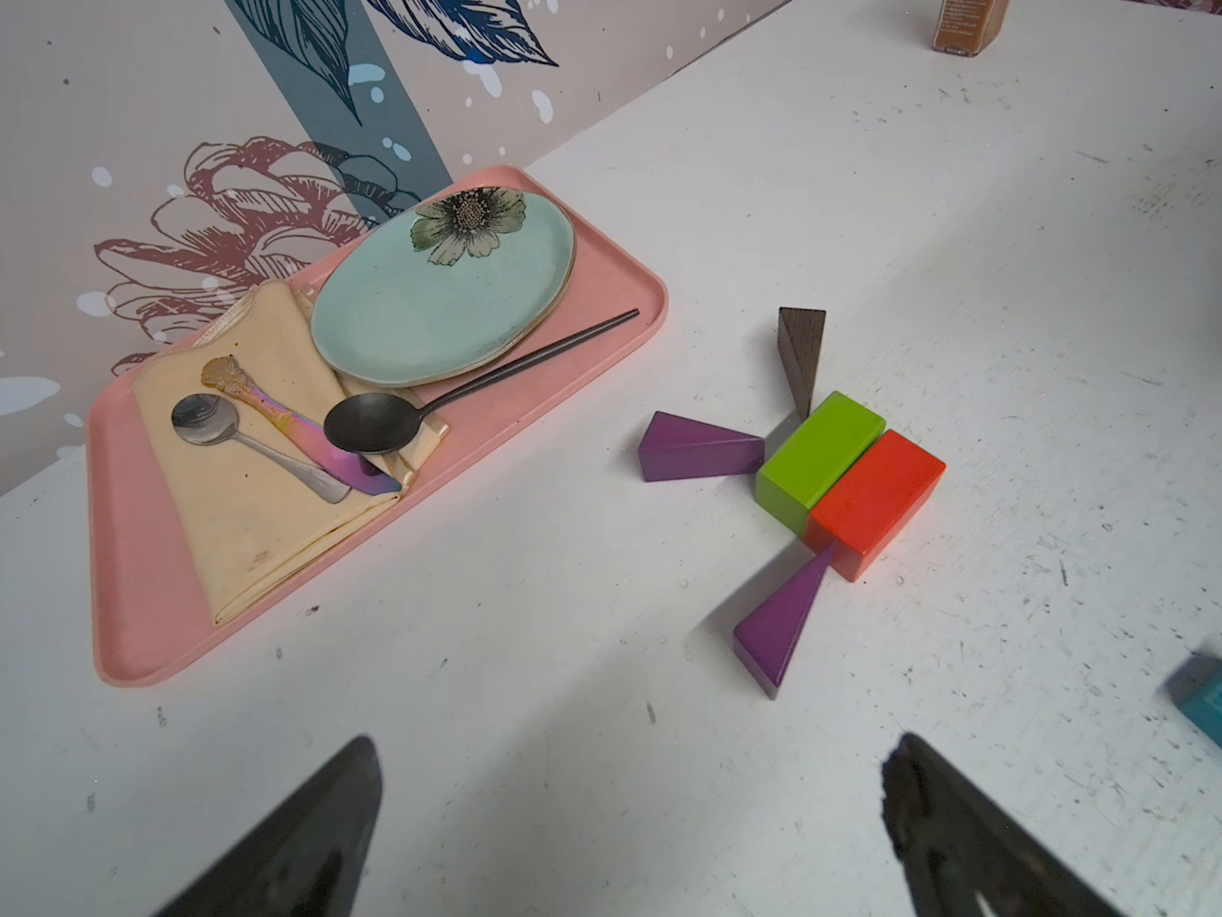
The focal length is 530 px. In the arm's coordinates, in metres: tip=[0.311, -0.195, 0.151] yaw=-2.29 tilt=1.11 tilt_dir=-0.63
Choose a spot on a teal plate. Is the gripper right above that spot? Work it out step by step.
Teal plate: pixel (435, 309)
Where the gripper would land: (692, 817)
Offset right in the image ≈ -0.167 m
Offset up in the image ≈ 0.297 m
Image right, in the arm's axes = (cos(yaw), sin(yaw)) = (cos(-2.29), sin(-2.29)) = (-0.659, -0.752)
Image up, in the arm's axes = (-sin(yaw), cos(yaw)) = (0.752, -0.659)
Move = offset right × image right + offset up × image up = -0.167 × (-0.659, -0.752) + 0.297 × (0.752, -0.659) = (0.333, -0.070) m
Target = tip + move = (0.311, -0.195) + (0.333, -0.070) = (0.644, -0.265) m
Length of the move = √(0.333² + (-0.070)²) = 0.340 m
Lined up (within 0.02 m)? 0.340 ≥ 0.02, so no
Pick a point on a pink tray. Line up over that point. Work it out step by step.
Pink tray: pixel (126, 569)
Where the gripper would land: (692, 817)
Offset right in the image ≈ -0.333 m
Offset up in the image ≈ 0.122 m
Image right, in the arm's axes = (cos(yaw), sin(yaw)) = (cos(-2.29), sin(-2.29)) = (-0.659, -0.752)
Image up, in the arm's axes = (-sin(yaw), cos(yaw)) = (0.752, -0.659)
Move = offset right × image right + offset up × image up = -0.333 × (-0.659, -0.752) + 0.122 × (0.752, -0.659) = (0.311, 0.170) m
Target = tip + move = (0.311, -0.195) + (0.311, 0.170) = (0.622, -0.025) m
Length of the move = √(0.311² + 0.170²) = 0.354 m
Lined up before the move (within 0.02 m)? 0.354 ≥ 0.02, so no
